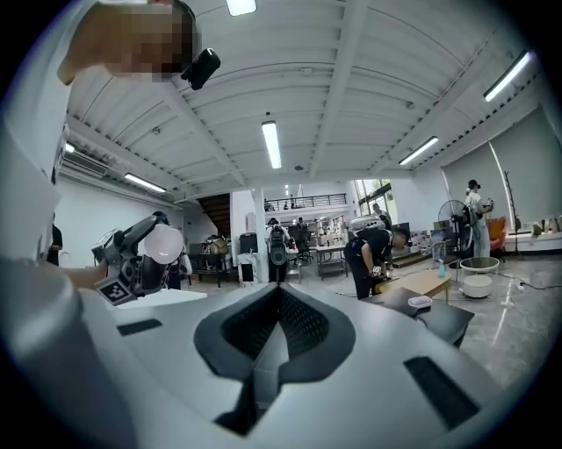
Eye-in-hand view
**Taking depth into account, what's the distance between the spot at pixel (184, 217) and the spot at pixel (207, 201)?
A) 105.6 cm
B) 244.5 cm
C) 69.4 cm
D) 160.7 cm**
D

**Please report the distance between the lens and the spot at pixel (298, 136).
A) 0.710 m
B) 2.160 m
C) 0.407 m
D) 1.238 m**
B

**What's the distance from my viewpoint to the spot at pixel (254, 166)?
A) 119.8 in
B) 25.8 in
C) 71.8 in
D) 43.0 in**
A

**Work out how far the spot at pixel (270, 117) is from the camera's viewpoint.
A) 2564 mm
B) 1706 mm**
B

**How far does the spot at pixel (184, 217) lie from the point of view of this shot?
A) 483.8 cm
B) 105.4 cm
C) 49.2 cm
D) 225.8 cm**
A

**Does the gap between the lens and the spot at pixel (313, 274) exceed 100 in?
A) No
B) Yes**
B

